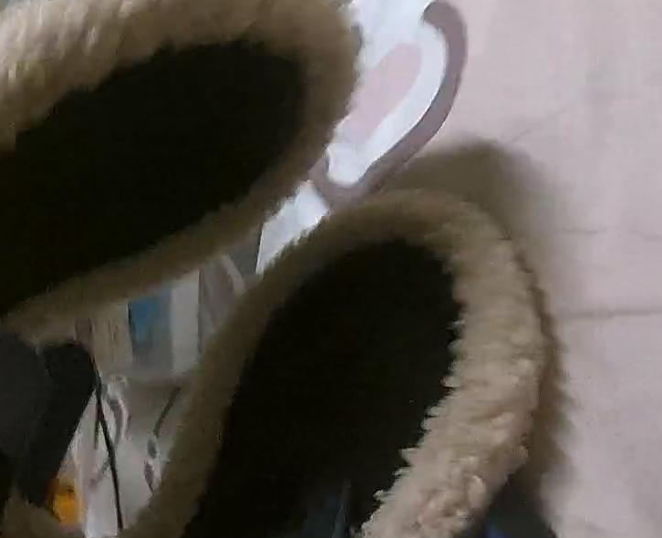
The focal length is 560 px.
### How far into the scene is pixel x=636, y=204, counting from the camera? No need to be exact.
I'd estimate 0.10 m.

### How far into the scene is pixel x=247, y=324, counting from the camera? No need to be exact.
I'd estimate 0.14 m.

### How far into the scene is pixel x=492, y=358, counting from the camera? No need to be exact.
I'd estimate 0.11 m.

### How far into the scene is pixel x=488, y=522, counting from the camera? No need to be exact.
I'd estimate 0.10 m.

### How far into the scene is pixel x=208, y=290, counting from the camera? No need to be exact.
I'd estimate 0.27 m.

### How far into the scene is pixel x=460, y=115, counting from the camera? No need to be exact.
I'd estimate 0.15 m.

